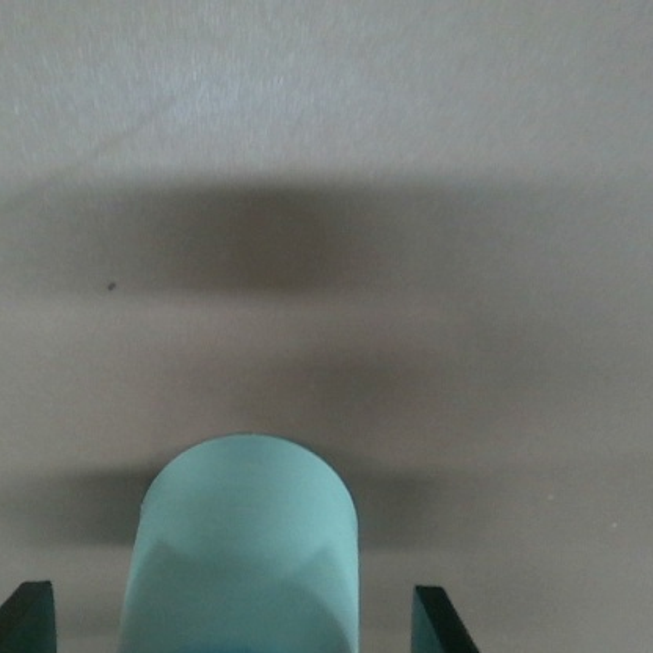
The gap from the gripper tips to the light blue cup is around 3.9 cm.
